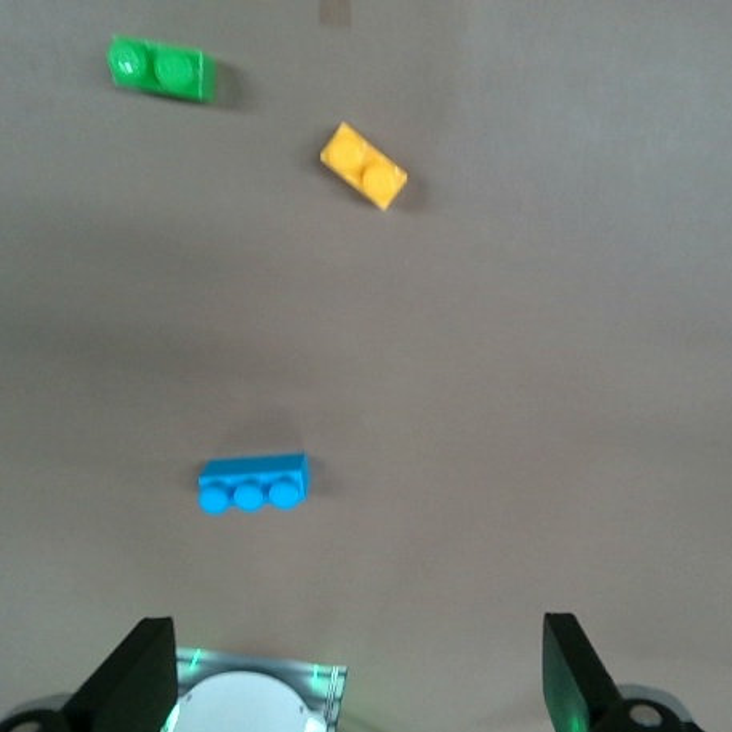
Horizontal alignment with the yellow block located at [349, 156] requires moving which way, left or right? left
With 60 centimeters more along my pointing direction, would I still be short of the yellow block located at [349, 156]? no
by how far is the yellow block located at [349, 156] above or below the gripper axis in the wrist cam image up: 20.8 centimeters
